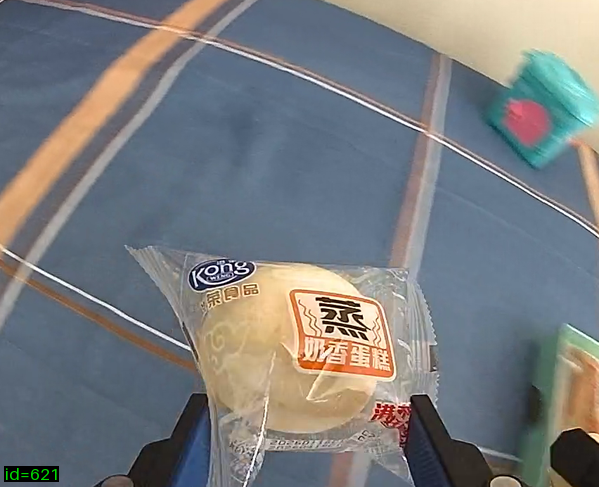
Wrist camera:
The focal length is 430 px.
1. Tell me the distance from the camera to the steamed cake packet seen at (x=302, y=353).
~10.0 cm.
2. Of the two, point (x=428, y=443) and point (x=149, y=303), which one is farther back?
Point (x=149, y=303).
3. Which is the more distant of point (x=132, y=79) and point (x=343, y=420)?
Point (x=132, y=79).
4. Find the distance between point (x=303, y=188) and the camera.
~26.9 cm.
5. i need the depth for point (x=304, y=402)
~9.8 cm.
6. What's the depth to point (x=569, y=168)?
~39.0 cm.
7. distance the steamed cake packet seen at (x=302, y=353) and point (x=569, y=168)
~42.1 cm.
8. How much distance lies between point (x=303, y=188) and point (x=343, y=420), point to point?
~18.7 cm.
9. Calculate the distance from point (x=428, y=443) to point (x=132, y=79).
~29.3 cm.
